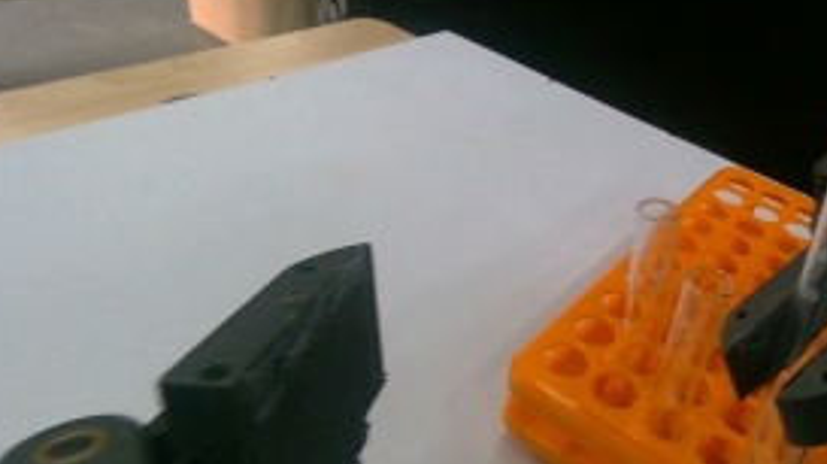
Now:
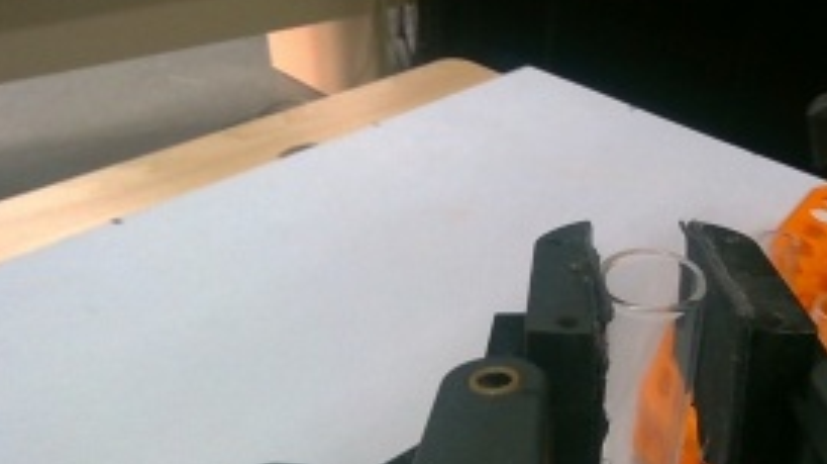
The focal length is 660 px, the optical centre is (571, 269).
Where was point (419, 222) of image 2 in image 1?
[305, 182]
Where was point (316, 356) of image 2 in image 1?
[166, 318]
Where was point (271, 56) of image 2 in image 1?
[190, 12]
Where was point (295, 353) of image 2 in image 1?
[141, 314]
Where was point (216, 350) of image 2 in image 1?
[47, 308]
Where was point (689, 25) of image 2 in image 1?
[624, 8]
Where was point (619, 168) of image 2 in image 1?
[529, 139]
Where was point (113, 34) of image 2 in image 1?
out of view
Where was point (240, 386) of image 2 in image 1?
[70, 348]
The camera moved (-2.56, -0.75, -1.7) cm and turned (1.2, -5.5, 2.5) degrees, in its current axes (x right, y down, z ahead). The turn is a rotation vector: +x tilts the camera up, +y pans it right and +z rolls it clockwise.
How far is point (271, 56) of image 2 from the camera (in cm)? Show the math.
In image 1: (190, 12)
Lens distortion: small
Corrected for the turn = (190, 12) rotated by (-1.2, 5.5, -2.5) degrees = (263, 54)
Disparity in x = 263 - 271 = -8 px, too small to triangulate
Depth ≈ 225.5 cm
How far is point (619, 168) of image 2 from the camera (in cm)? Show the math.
In image 1: (529, 139)
Lens distortion: small
Corrected for the turn = (529, 139) rotated by (-1.2, 5.5, -2.5) degrees = (587, 154)
Disparity in x = 587 - 619 = -32 px
Pixels from centre = 587 - 571 = 16 px
Depth = (focal length * move right - pixels from centre * move ahead) / disparity = (660 * (-2.56) - 16 * (-1.7)) / (-32) = (-1689.6 - (-27.2)) / (-32) = -1662.4 / (-32) = 52.0 cm
